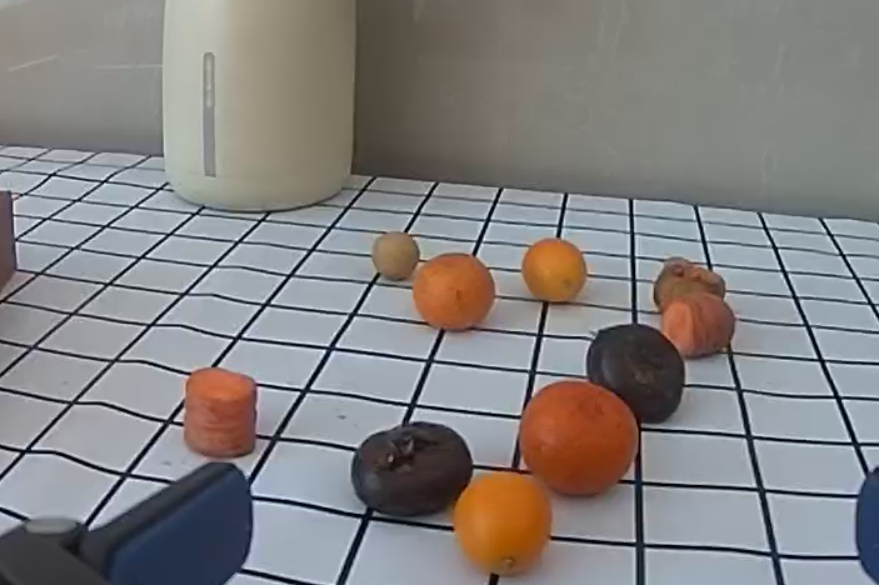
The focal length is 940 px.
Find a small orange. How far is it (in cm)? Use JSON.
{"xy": [502, 523], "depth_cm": 27.8}
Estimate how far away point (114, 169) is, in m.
0.642
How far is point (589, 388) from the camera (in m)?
0.333
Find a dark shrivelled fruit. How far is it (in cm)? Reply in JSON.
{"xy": [633, 359], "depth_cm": 38.1}
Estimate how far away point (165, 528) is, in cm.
10.1
